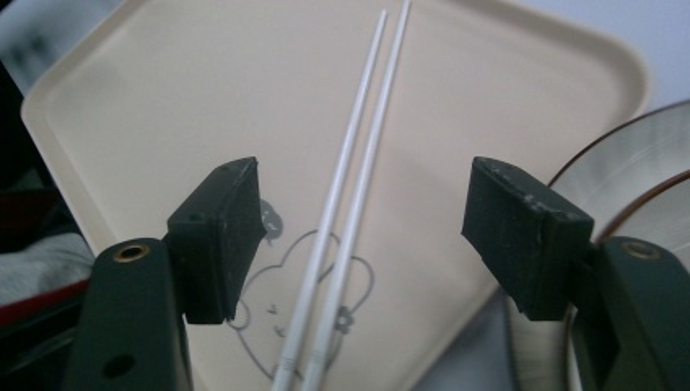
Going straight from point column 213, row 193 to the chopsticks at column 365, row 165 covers 11 centimetres.
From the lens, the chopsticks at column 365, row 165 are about 19 centimetres away.
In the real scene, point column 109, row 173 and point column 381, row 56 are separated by 21 centimetres, point to point.
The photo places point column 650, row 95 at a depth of 15 centimetres.
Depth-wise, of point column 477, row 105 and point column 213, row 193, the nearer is point column 213, row 193.
